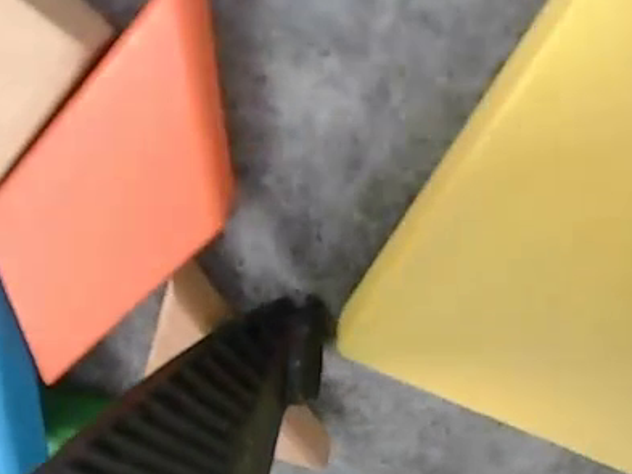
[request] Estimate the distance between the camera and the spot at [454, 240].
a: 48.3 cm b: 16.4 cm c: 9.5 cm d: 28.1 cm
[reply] c
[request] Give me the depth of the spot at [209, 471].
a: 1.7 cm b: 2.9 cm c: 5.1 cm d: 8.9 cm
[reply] d
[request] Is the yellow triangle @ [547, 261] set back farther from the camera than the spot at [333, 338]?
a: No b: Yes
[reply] a
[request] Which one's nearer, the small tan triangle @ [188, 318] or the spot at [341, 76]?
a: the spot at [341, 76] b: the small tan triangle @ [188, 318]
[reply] a
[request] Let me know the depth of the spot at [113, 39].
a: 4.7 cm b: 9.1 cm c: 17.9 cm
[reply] b
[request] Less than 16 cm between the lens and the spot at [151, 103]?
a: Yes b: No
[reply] a
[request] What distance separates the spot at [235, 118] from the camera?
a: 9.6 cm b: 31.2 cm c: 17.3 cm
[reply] a
